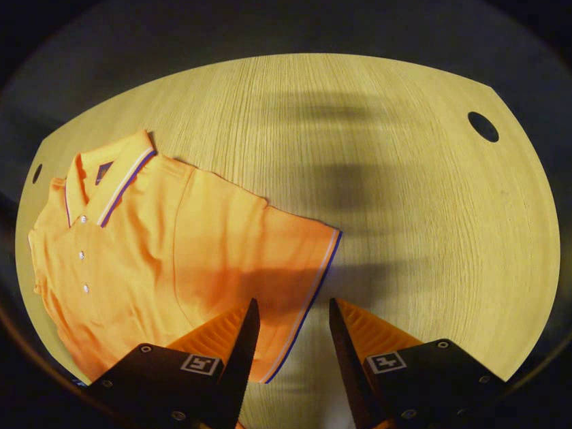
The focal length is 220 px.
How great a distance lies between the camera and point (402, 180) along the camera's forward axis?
0.145 metres

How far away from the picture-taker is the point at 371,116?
162mm

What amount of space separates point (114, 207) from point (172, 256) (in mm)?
93

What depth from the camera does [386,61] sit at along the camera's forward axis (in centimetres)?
18.3

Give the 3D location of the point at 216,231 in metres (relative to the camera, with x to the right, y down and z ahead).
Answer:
(-0.051, 0.014, 0.152)

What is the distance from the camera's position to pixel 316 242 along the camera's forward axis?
14.3cm

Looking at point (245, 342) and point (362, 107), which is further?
point (362, 107)

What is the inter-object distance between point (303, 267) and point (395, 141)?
0.435 ft

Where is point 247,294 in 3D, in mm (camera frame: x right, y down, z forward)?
(-27, 62, 140)

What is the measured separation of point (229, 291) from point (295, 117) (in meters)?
0.163

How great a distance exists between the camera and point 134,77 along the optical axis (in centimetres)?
20.8

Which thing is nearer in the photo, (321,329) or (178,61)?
(321,329)

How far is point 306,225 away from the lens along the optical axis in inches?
5.75

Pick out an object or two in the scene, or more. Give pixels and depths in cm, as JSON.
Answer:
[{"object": "desk", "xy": [410, 218], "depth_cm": 13.8}]

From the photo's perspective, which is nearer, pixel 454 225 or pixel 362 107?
pixel 454 225

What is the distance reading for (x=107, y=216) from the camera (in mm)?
160

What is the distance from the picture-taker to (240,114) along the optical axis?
173 millimetres

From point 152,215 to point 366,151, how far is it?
18.1 centimetres
